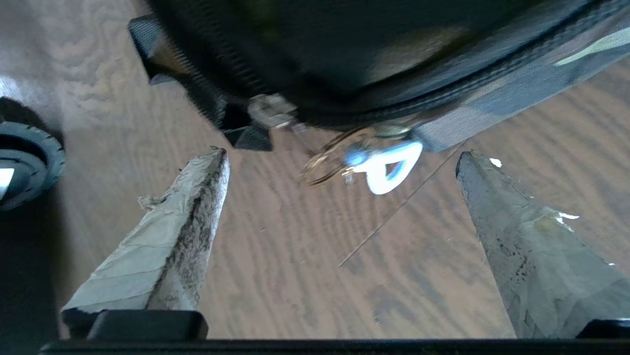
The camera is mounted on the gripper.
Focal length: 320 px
> Give me the depth of the point at x=166, y=296. Report lengths in cm.
7.0
> what depth is the point at x=515, y=220 at
Report lengths in cm.
8.5
> which of the point at x=59, y=195 and the point at x=316, y=172 does the camera see from farther away
point at x=59, y=195
> How far away does the point at x=280, y=194 sit from the point where this was shot? Report lengths in cm.
26.5
> How far off is the point at x=603, y=171 from whoever took this picture? Report lengths in cm.
17.6
